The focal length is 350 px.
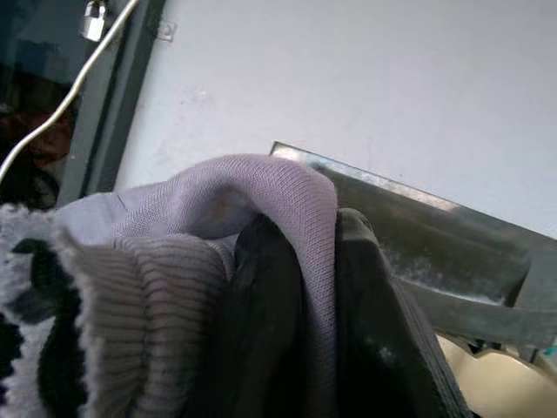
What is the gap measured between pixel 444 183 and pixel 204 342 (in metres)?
0.66

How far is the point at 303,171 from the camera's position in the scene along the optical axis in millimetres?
76

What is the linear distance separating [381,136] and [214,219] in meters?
0.61

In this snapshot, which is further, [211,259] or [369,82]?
[369,82]

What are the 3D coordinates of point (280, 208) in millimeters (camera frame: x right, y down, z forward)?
(1, 1, 72)

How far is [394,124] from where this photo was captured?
0.64 meters

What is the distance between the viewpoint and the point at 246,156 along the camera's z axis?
0.270ft

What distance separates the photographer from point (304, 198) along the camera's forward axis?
0.07 metres

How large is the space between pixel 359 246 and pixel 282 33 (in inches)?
25.49

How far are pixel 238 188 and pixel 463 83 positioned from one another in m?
0.66

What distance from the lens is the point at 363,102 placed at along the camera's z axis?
0.64 meters

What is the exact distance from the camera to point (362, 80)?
2.077ft

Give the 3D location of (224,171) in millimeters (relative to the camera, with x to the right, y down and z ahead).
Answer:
(-12, -7, 81)

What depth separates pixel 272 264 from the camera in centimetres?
6.4

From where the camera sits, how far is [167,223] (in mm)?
90

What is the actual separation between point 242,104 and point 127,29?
0.23 meters

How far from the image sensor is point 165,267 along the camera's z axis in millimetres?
65

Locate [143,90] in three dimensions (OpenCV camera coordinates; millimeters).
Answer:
(-259, -217, 688)

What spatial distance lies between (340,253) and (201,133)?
26.22 inches

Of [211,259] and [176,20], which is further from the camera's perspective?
[176,20]

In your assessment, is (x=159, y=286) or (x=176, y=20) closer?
(x=159, y=286)
